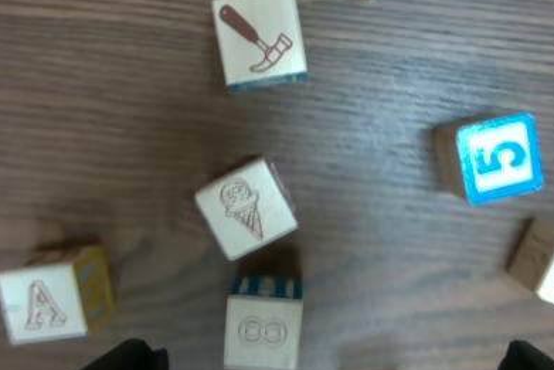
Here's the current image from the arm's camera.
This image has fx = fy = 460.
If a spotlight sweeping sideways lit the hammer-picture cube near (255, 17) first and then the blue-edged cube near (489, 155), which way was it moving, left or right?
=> right
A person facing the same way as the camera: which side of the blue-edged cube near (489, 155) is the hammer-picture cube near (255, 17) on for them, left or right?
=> left
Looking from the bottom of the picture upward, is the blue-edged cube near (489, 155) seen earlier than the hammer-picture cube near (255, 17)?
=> yes
